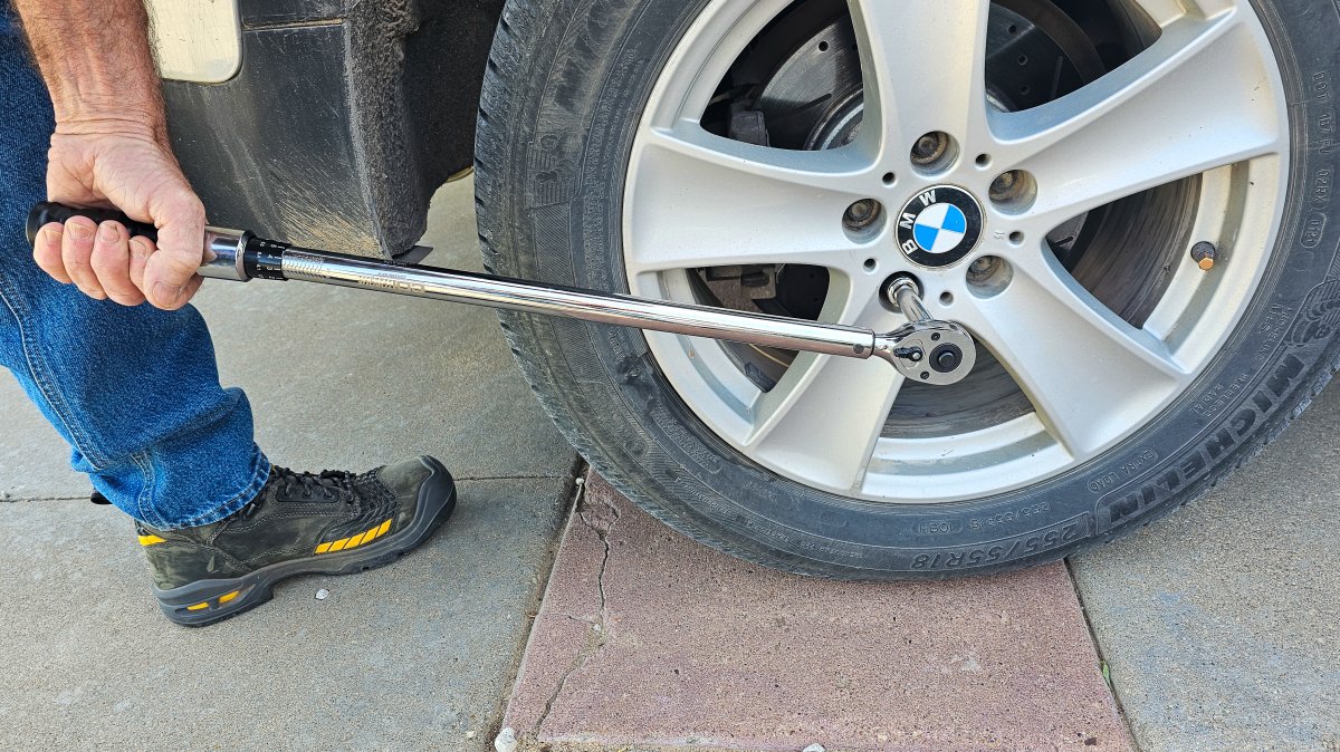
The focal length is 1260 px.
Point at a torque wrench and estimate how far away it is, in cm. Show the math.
Pixel: (295, 262)
Endpoints: (27, 229), (972, 356)
Size in pixels = sqrt((972 - 27)^2 + (356 - 229)^2) = 953 px
True size ≈ 64.4 cm
Distance = focal length * true size / size in pixels = 1260 * 64.4 / 953 = 85.1 cm
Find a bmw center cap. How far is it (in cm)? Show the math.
Pixel: (939, 227)
Endpoints: (902, 248), (977, 203)
Size in pixels = sqrt((977 - 902)^2 + (248 - 203)^2) = 87 px
True size ≈ 6.3 cm
Distance = focal length * true size / size in pixels = 1260 * 6.3 / 87 = 91.2 cm
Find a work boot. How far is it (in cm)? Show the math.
Pixel: (296, 537)
Endpoints: (154, 582), (455, 483)
Size in pixels = sqrt((455 - 154)^2 + (582 - 483)^2) = 317 px
True size ≈ 27.5 cm
Distance = focal length * true size / size in pixels = 1260 * 27.5 / 317 = 109.3 cm
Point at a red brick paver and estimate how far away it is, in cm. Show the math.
Pixel: (793, 657)
Endpoints: (530, 636), (1099, 678)
Size in pixels = sqrt((1099 - 530)^2 + (678 - 636)^2) = 571 px
True size ≈ 43.5 cm
Distance = focal length * true size / size in pixels = 1260 * 43.5 / 571 = 96.0 cm
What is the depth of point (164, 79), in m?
0.826
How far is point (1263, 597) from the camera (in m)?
0.977
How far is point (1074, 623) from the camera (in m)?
0.973
